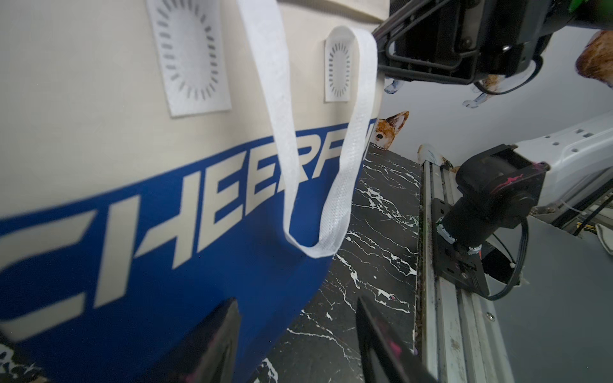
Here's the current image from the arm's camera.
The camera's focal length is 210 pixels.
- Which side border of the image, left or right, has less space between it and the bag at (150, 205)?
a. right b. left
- b
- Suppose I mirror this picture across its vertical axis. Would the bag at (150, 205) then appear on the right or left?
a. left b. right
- b
